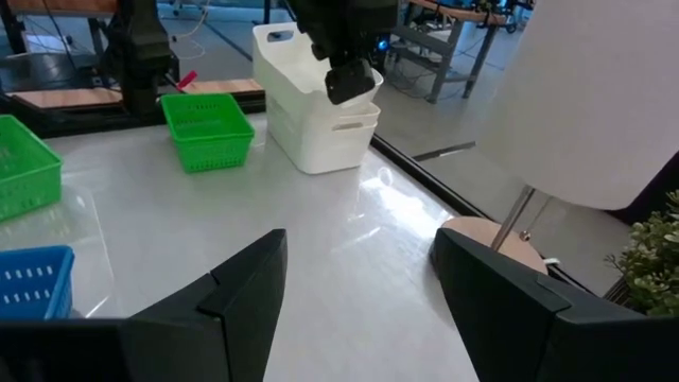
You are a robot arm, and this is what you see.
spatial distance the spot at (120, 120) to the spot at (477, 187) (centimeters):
201.2
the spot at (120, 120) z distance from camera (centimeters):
57.6
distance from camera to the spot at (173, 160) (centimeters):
53.8
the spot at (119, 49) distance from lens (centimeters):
51.5
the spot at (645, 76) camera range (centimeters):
24.4
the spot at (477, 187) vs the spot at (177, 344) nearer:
spot at (177, 344)
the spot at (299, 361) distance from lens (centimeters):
32.1
